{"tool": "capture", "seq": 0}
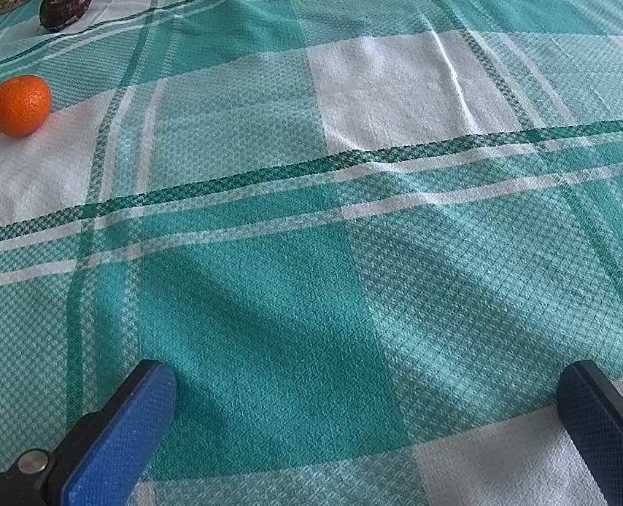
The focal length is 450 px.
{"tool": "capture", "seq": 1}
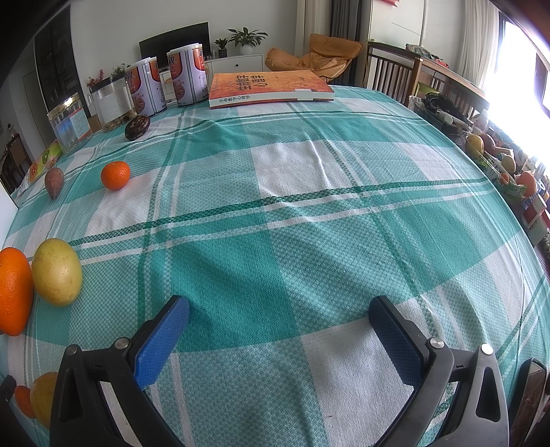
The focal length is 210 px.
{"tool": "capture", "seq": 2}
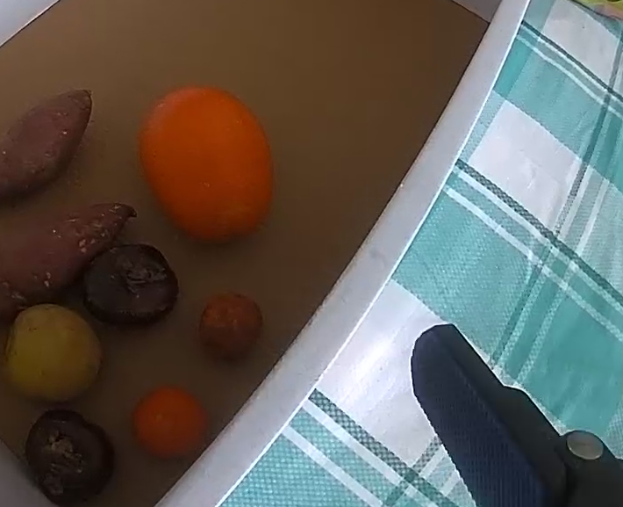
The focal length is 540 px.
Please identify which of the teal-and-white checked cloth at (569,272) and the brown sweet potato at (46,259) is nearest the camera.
the brown sweet potato
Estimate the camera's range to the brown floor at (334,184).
~0.321 meters
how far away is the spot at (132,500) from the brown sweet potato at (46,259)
~0.127 meters
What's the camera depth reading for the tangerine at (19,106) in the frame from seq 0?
~0.175 meters
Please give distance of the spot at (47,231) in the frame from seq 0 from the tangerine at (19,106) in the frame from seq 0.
~0.076 meters
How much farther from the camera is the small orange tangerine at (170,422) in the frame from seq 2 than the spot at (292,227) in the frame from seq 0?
0.093 meters
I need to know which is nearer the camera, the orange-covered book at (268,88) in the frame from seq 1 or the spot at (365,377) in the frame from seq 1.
the spot at (365,377) in the frame from seq 1
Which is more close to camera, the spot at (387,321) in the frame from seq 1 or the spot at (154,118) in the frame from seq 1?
the spot at (387,321) in the frame from seq 1
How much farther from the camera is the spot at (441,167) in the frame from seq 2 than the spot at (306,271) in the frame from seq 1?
0.096 meters
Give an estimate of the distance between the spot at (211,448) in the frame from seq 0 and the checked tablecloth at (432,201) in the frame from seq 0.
~0.099 meters
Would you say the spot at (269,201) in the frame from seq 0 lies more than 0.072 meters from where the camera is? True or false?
true
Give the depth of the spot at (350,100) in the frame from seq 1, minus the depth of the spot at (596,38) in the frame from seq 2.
-0.117 meters
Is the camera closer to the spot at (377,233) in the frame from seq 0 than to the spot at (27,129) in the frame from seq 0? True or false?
true
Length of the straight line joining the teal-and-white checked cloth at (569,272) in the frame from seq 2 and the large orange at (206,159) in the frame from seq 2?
~0.242 meters
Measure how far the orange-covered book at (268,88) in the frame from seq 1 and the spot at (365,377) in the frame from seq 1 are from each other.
~0.371 meters
